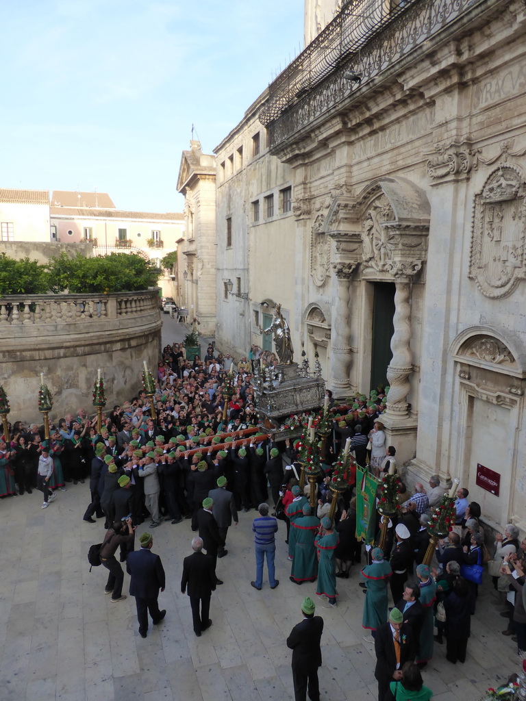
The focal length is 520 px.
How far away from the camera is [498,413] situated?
330 inches

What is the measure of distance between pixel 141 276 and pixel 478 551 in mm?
15666

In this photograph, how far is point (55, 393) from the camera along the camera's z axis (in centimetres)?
1394

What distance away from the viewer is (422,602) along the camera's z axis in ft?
18.9

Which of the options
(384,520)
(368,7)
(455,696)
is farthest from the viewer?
(368,7)

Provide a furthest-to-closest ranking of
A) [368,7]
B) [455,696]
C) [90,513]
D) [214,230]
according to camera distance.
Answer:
[214,230] > [368,7] > [90,513] > [455,696]

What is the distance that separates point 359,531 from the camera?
7.64 metres

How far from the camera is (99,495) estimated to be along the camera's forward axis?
948cm

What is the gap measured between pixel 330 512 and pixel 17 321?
950cm

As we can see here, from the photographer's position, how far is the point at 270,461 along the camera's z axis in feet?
32.1

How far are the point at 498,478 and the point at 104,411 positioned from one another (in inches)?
421

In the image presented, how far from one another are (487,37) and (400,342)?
17.4 ft

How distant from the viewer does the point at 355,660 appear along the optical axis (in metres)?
6.27

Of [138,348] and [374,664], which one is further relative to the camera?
[138,348]

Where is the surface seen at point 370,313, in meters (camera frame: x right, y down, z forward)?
(2.67, -0.93, 12.96)

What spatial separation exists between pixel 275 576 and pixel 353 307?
7.23m

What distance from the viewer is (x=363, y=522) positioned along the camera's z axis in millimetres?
7523

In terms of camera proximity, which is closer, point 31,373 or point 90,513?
point 90,513

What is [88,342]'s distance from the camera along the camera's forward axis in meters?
14.4

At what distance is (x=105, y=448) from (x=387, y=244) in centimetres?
687

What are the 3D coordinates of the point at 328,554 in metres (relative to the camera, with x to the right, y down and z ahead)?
(0.90, 2.79, 7.15)

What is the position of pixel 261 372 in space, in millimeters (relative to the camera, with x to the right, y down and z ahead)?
(-23, 473, 11430)

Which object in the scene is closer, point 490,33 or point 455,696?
point 455,696
